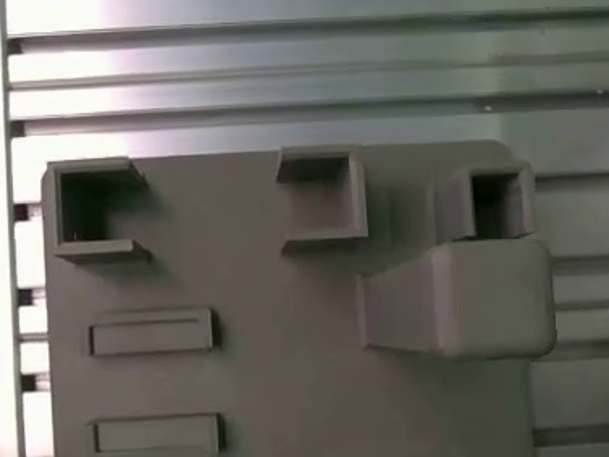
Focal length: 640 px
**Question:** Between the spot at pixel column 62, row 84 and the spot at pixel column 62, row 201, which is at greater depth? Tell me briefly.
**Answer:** Probably the spot at pixel column 62, row 84.

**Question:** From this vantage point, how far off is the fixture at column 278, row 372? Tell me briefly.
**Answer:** Roughly 28.4cm from the viewpoint.

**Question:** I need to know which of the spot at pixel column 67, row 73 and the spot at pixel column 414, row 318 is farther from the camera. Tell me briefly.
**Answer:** I think the spot at pixel column 67, row 73.

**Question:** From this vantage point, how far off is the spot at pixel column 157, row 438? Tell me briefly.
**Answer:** It's about 26.6cm away.

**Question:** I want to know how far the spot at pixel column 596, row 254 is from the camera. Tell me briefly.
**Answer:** Roughly 31.6cm.

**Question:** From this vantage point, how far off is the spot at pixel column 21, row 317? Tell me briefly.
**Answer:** The depth is 28.4cm.

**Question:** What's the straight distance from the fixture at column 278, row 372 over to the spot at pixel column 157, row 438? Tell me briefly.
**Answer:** Close to 6.1cm.

